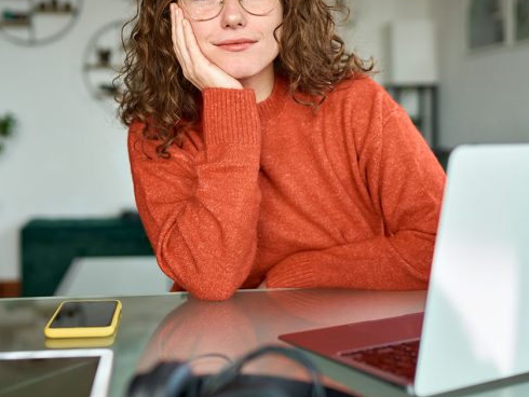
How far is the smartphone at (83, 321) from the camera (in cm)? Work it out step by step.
Edge pixels: (48, 321), (119, 319)
Physical size across the view ≈ 8.2 cm
Apparent size = sqrt((119 - 48)^2 + (321 - 319)^2) = 71 px
Focal length ≈ 700 px
Distance from the camera = focal length * physical size / apparent size = 700 * 8.2 / 71 = 80.8 cm
